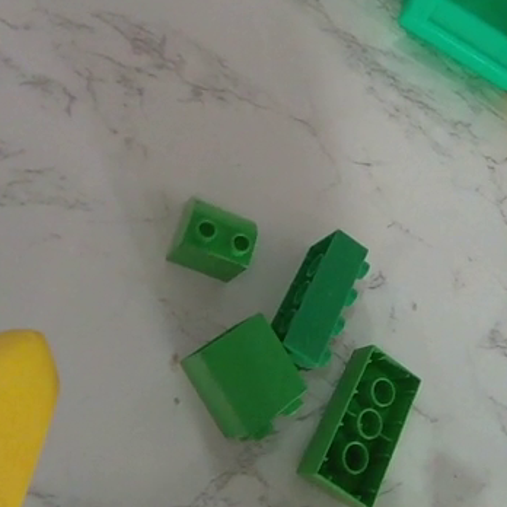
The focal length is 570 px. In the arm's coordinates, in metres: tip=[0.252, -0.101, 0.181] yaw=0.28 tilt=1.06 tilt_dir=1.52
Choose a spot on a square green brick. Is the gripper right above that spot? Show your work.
Square green brick: pixel (214, 241)
Where the gripper would land: (127, 418)
Gap right in the picture ≈ 0.018 m
Gap up in the picture ≈ 0.071 m
Picture right, in the arm's axes = (cos(yaw), sin(yaw)) = (cos(0.28), sin(0.28)) = (0.961, 0.276)
Picture up, in the arm's axes = (-sin(yaw), cos(yaw)) = (-0.276, 0.961)
Move = gap right × picture right + gap up × picture up = 0.018 × (0.961, 0.276) + 0.071 × (-0.276, 0.961) = (-0.002, 0.073) m
Target = tip + move = (0.252, -0.101) + (-0.002, 0.073) = (0.250, -0.028) m
Distance to move = √((-0.002)² + 0.073²) = 0.073 m
Lined up (within 0.02 m)? 0.073 ≥ 0.02, so no
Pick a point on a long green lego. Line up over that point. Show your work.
Long green lego: pixel (309, 321)
Where the gripper would land: (127, 418)
Gap right in the picture ≈ 0.065 m
Gap up in the picture ≈ 0.042 m
Picture right, in the arm's axes = (cos(yaw), sin(yaw)) = (cos(0.28), sin(0.28)) = (0.961, 0.276)
Picture up, in the arm's axes = (-sin(yaw), cos(yaw)) = (-0.276, 0.961)
Move = gap right × picture right + gap up × picture up = 0.065 × (0.961, 0.276) + 0.042 × (-0.276, 0.961) = (0.051, 0.058) m
Target = tip + move = (0.252, -0.101) + (0.051, 0.058) = (0.303, -0.043) m
Distance to move = √(0.051² + 0.058²) = 0.077 m
Lined up before moving (within 0.02 m)? 0.077 ≥ 0.02, so no
